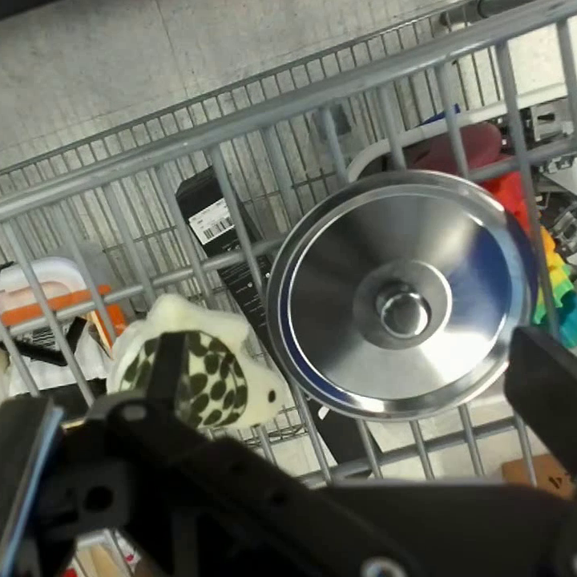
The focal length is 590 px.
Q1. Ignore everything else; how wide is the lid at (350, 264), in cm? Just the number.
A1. 9.0

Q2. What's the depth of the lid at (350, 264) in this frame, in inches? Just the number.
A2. 8.2

